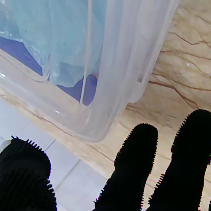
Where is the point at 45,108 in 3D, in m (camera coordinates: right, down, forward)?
(-0.077, 0.005, 0.337)

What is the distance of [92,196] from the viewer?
1.213ft

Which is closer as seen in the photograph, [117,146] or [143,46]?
[143,46]

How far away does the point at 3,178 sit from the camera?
7.9 cm

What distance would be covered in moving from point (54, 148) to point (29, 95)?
99 mm

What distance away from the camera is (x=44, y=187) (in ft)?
0.261

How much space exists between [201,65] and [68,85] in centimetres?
14.6

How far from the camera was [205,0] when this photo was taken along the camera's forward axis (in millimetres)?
135

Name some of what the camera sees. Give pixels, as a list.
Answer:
- film [45,20]

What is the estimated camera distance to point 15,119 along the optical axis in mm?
403

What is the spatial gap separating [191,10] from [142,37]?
4.2 cm

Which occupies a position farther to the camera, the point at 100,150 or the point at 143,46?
the point at 100,150

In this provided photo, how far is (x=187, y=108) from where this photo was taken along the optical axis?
0.620 feet

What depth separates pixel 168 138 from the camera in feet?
0.741

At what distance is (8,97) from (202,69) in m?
0.315

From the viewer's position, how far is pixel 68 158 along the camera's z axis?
390 millimetres

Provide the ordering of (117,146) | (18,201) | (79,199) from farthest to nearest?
(79,199)
(117,146)
(18,201)

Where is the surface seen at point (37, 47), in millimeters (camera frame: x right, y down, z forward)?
(-65, -56, 258)
